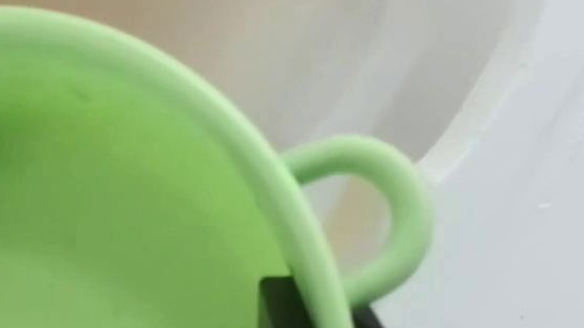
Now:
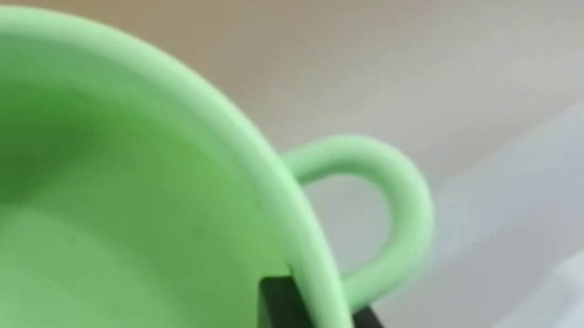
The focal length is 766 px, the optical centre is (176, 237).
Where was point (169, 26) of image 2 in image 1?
out of view
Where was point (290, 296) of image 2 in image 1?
on the gripper
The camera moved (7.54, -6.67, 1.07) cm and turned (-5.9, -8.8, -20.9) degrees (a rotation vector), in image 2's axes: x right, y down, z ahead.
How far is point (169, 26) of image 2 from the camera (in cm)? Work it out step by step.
Same point in image 1: out of view, so can't triangulate
Depth by eye ≈ 26.1 cm
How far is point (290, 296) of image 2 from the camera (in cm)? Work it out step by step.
Same point in image 1: it moves with the camera, so can't triangulate
Depth by eye ≈ 15.6 cm
